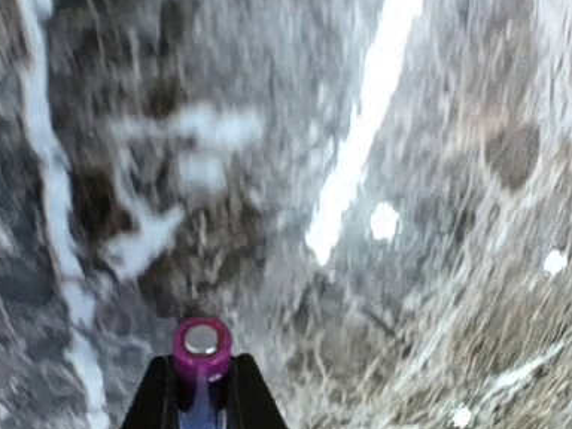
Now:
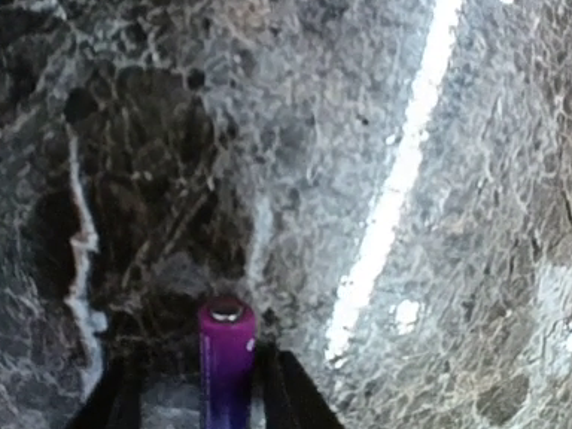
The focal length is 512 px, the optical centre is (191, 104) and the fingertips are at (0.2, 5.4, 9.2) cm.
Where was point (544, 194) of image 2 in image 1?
out of view
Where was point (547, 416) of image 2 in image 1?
[562, 194]
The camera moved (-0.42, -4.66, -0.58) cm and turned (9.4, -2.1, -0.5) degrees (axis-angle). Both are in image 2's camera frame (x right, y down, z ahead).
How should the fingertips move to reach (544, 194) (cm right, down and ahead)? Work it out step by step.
Match in image 1: out of view, so can't triangulate
Estimated depth ≈ 8.9 cm
Right of the camera ≈ 7.5 cm
Down from the camera ≈ 1.9 cm
Offset = (right, down, depth) − fingertips = (7.5, 1.9, 8.9) − (0.2, 5.4, 9.2) = (7.3, -3.5, -0.3) cm
Is that point where the fingertips would close? no
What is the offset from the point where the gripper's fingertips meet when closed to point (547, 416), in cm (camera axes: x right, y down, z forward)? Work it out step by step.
Match in image 1: (562, 194)
Lens distortion: too large to triangulate
Estimated depth ≈ 9.8 cm
Right of the camera ≈ 9.7 cm
Down from the camera ≈ 8.5 cm
Offset = (right, down, depth) − fingertips = (9.7, 8.5, 9.8) − (0.2, 5.4, 9.2) = (9.5, 3.1, 0.6) cm
Is that point where the fingertips would close? no
